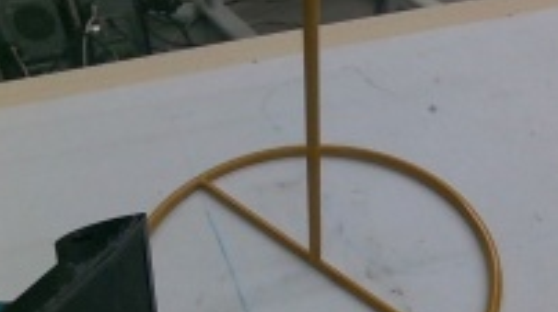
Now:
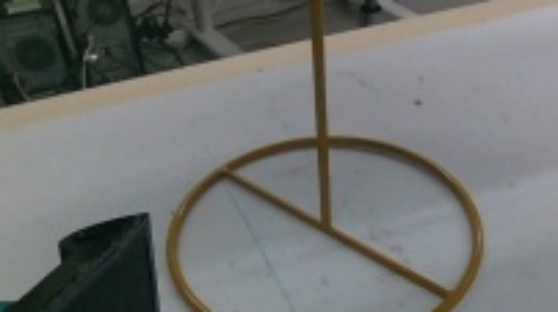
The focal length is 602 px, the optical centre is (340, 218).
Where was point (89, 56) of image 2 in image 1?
[91, 28]
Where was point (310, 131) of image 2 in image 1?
[301, 138]
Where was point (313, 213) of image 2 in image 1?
[301, 241]
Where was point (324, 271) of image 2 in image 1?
out of view
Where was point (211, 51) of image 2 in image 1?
[219, 27]
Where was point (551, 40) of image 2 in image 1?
out of view
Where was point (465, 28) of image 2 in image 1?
[489, 23]
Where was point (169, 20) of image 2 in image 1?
out of view
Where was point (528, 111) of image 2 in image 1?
out of view
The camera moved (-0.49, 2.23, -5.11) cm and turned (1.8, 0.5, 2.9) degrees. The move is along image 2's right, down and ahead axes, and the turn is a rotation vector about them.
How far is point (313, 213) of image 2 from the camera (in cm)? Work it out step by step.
Same point in image 1: (301, 241)
Lens distortion: small
Corrected for the turn = (301, 241) rotated by (-1.8, -0.5, -2.9) degrees = (297, 262)
Shift in y = 262 - 213 = 49 px
Pixels from centre = 262 - 218 = 44 px
Depth = (focal length * move down - pixels from centre * move ahead) / shift = (602 * 2.23 - 44 * (-5.11)) / 49 = (1342.46 - (-224.84)) / 49 = 1567.3 / 49 = 32.0 cm
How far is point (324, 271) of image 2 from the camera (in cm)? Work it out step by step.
Same point in image 1: out of view, so can't triangulate
Depth: about 29.4 cm
